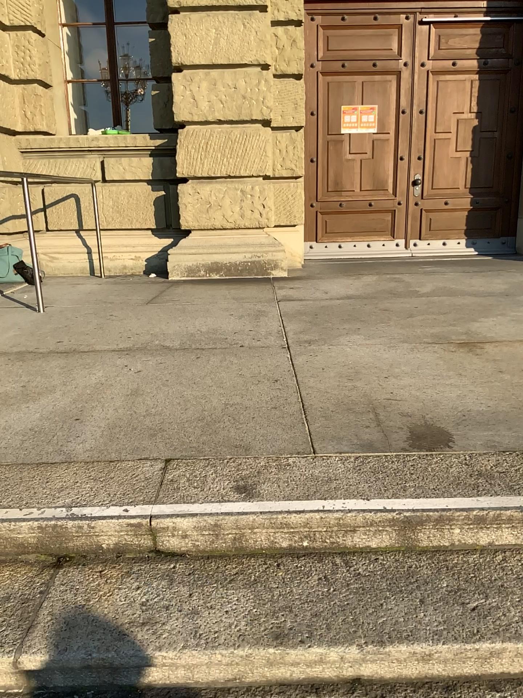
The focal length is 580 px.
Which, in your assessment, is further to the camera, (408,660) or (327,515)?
(327,515)

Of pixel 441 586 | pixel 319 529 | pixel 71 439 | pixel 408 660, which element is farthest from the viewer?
pixel 71 439

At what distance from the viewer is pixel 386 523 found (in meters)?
1.57

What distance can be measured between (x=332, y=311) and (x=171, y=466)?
2.41 m

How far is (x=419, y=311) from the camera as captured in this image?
3887 millimetres

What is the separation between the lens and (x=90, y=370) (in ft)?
9.11

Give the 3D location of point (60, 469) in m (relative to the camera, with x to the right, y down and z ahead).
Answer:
(-0.62, 0.40, 1.79)

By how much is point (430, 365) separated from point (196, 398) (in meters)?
1.14

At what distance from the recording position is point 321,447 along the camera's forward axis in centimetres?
190

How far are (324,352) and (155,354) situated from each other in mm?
886

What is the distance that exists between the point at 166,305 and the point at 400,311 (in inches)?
67.3

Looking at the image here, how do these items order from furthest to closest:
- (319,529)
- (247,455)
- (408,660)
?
(247,455) → (319,529) → (408,660)

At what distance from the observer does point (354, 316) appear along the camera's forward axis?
150 inches

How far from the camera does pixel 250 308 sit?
13.6 ft

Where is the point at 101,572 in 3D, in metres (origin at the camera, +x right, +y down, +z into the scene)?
(-0.41, 0.60, 1.50)

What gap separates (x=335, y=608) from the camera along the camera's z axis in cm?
137

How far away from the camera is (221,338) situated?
334 cm

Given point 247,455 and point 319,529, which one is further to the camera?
point 247,455

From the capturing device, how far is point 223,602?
4.54 feet

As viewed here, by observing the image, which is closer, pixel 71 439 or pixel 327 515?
pixel 327 515

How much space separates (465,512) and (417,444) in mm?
370

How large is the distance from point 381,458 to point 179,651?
0.83 m

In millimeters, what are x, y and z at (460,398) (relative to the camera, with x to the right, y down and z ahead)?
(798, 226, 2305)
